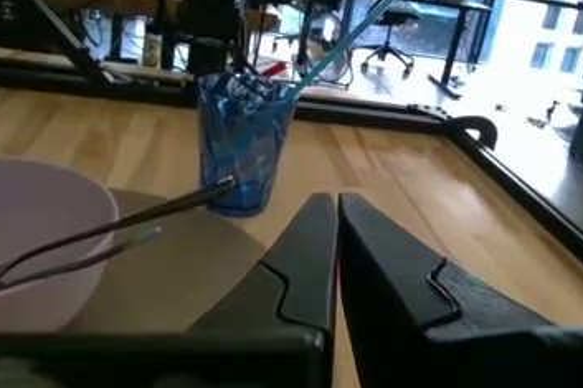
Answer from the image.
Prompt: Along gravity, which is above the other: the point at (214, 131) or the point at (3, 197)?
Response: point at (214, 131)

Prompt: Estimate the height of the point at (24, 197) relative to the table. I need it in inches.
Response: 2.2

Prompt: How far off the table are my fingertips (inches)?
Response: 7.5

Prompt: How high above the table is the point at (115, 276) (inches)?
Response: 0.0

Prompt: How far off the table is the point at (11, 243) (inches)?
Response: 1.1

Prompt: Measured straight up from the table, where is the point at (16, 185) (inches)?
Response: 2.4

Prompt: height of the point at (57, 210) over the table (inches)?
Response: 2.1

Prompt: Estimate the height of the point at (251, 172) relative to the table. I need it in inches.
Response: 1.8

